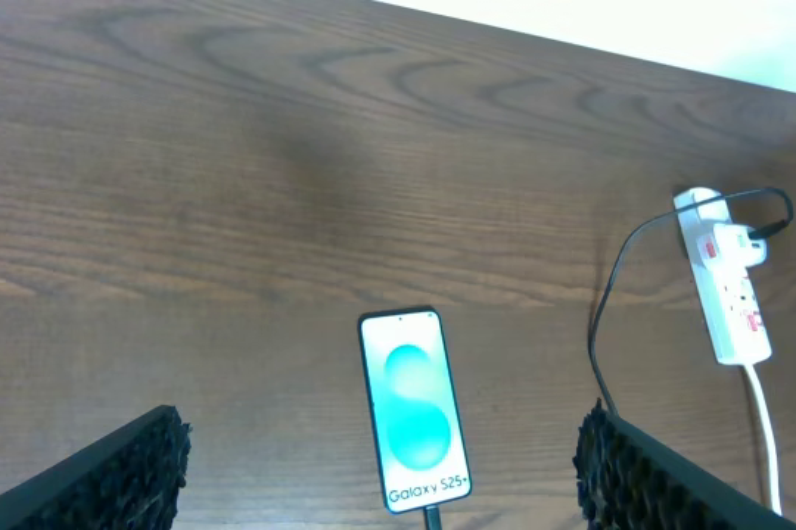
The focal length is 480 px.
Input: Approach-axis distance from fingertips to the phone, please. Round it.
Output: The phone is 24 centimeters ahead.
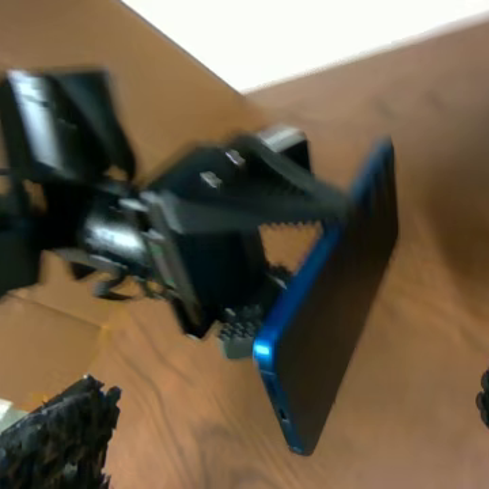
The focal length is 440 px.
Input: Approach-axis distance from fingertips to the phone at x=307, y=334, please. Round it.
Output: The phone is 7 centimeters ahead.
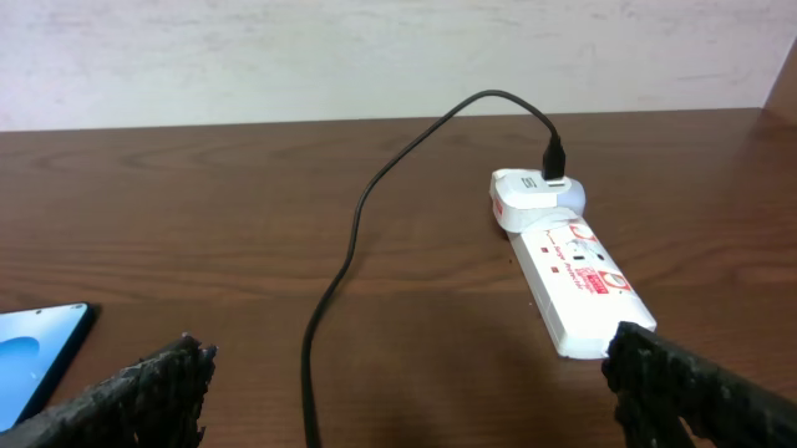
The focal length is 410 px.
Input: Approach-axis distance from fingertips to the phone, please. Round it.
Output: The phone is 15 centimeters ahead.
